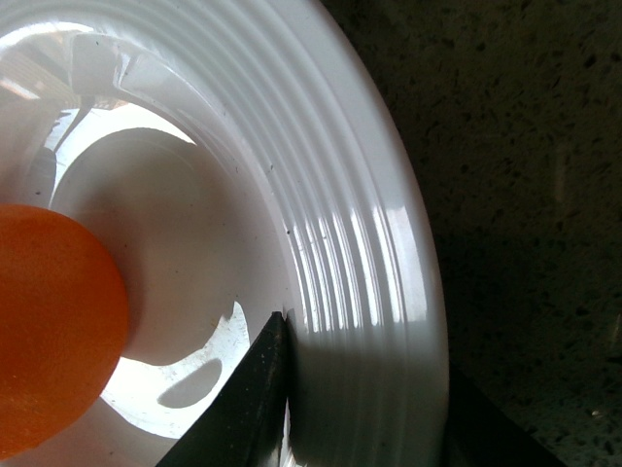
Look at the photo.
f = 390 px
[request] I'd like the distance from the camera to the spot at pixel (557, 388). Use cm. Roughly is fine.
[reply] 9cm
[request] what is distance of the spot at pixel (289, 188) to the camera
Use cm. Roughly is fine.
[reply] 8cm
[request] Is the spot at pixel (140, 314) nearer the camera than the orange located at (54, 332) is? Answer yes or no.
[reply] no
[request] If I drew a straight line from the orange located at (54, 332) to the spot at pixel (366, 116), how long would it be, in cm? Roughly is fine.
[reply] 9cm
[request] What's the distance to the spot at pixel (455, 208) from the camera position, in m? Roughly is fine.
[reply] 0.09m
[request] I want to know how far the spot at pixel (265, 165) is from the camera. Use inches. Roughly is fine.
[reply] 3in
